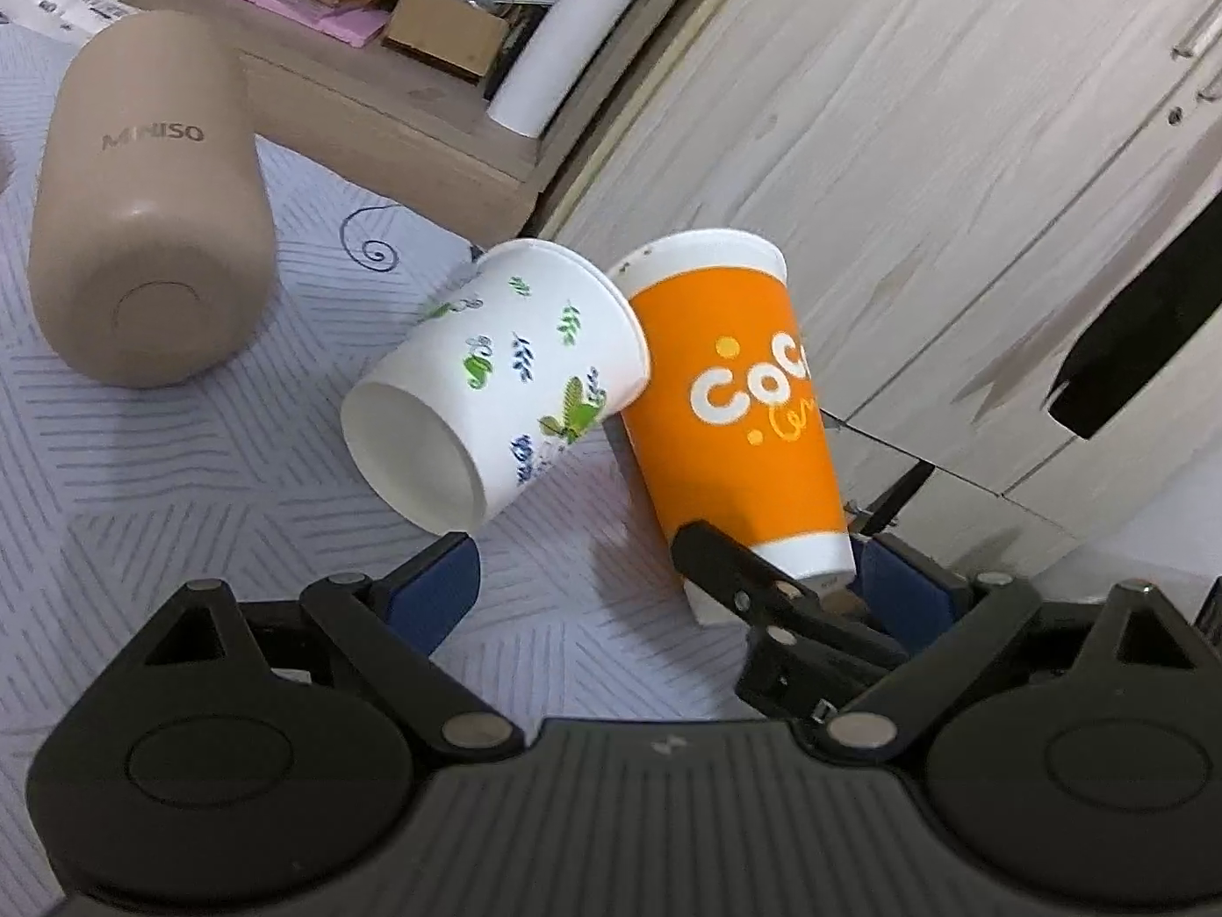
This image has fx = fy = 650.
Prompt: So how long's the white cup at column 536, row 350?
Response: 91 mm

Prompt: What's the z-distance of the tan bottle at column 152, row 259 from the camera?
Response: 110 mm

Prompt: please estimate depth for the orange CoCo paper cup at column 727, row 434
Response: 203 mm

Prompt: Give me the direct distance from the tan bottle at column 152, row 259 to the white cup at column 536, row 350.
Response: 102 mm

